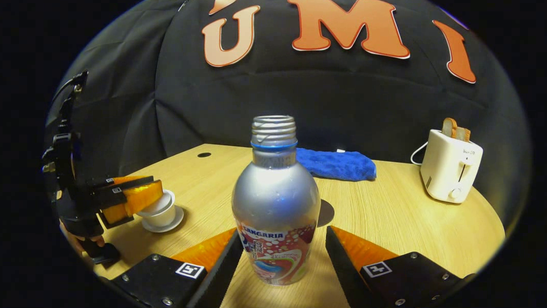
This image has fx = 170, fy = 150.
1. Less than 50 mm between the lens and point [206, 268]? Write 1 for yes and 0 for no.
0
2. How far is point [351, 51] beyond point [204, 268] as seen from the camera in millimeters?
Close to 242 mm.
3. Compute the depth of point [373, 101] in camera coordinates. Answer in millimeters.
About 349 mm.
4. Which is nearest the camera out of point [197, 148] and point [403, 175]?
The closer one is point [403, 175].
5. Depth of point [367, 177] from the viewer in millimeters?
Somewhere near 319 mm.
